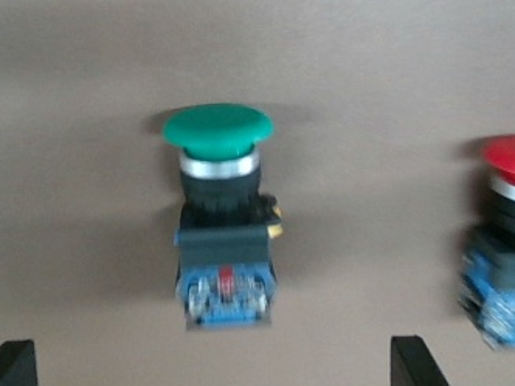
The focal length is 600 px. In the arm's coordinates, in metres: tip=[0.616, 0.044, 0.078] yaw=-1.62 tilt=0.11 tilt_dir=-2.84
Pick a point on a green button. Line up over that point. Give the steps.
Green button: at (217, 220)
Spot straight below the gripper: (215, 270)
Offset right in the picture: about 0.001 m
Offset up in the picture: about 0.015 m
Picture right, in the arm's axes = (cos(yaw), sin(yaw)) = (cos(-1.62), sin(-1.62)) = (-0.049, -0.999)
Picture up, in the arm's axes = (-sin(yaw), cos(yaw)) = (0.999, -0.049)
Move = offset right * picture right + offset up * picture up = 0.001 * (-0.049, -0.999) + 0.015 * (0.999, -0.049) = (0.015, -0.002) m
New position = tip + move = (0.616, 0.044) + (0.015, -0.002) = (0.631, 0.042) m
Distance to move = sqrt(0.015^2 + (-0.002)^2) = 0.015 m
Lined up before moving (within 0.02 m)? 0.015 < 0.02, so yes
